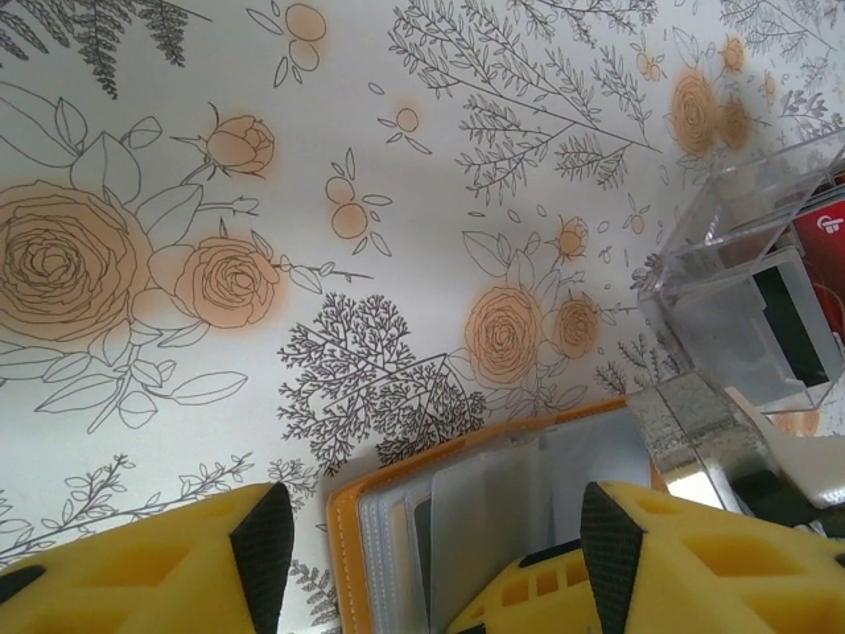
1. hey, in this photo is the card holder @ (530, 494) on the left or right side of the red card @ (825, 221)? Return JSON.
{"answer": "left"}
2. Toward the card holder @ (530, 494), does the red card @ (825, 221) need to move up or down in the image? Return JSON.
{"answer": "down"}
